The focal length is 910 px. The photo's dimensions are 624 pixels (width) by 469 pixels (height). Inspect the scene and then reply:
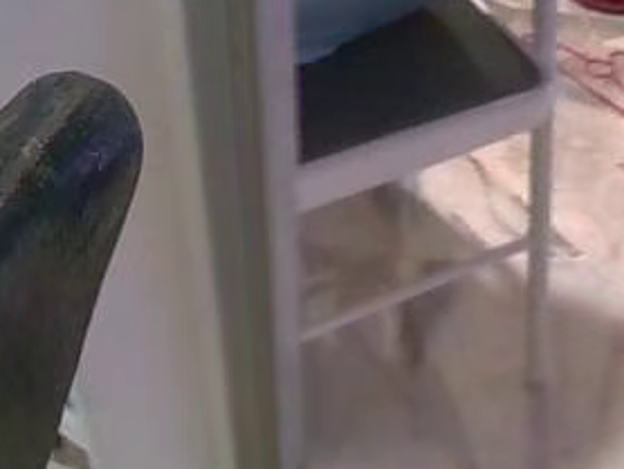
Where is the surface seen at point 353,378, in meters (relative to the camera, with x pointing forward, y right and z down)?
(1.035, 0.046, 0.159)

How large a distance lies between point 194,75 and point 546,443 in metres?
0.731

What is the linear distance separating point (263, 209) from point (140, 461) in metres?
0.189

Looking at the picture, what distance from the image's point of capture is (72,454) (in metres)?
0.533

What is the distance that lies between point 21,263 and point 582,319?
1.076 metres

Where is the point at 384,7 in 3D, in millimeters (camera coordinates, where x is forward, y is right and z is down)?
(780, 64, -202)

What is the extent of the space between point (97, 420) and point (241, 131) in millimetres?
185

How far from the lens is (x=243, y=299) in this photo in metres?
0.470

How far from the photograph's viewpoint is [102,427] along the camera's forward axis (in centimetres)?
49.0

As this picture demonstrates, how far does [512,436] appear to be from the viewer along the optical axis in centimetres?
98.1

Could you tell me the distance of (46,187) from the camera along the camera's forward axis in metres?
0.077

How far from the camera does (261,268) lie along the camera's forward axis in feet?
1.494

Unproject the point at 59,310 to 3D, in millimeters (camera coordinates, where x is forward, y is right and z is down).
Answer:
(80, -22, 6)

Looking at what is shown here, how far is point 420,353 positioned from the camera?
3.458 ft

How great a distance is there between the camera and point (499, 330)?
3.524ft

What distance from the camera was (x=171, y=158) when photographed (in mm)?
410
